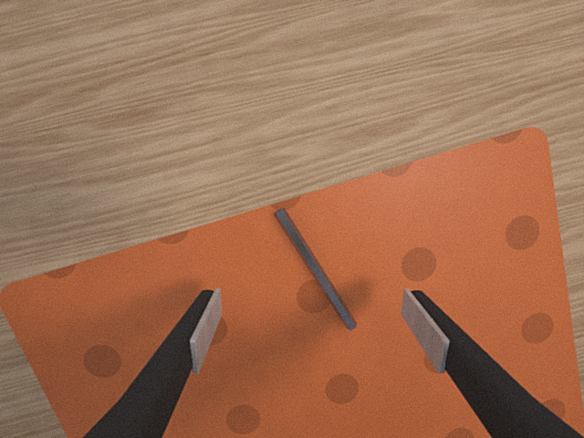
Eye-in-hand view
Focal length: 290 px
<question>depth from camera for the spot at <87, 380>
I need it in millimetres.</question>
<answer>154 mm</answer>
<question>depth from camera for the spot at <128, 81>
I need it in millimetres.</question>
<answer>132 mm</answer>
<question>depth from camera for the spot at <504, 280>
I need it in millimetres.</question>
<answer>159 mm</answer>
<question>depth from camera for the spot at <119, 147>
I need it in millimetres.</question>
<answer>136 mm</answer>
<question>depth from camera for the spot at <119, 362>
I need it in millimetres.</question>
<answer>153 mm</answer>
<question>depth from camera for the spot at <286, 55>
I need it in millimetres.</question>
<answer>134 mm</answer>
